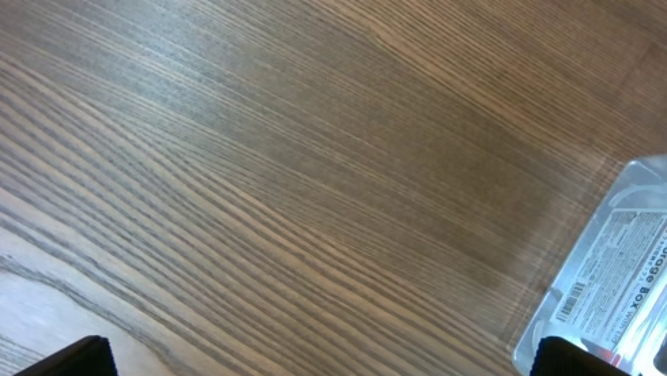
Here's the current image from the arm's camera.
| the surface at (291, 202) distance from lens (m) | 0.28 |
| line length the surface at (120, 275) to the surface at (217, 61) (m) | 0.14 |
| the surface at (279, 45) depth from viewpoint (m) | 0.27 |
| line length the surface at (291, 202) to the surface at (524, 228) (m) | 0.15 |
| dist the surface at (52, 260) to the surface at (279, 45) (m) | 0.19 |
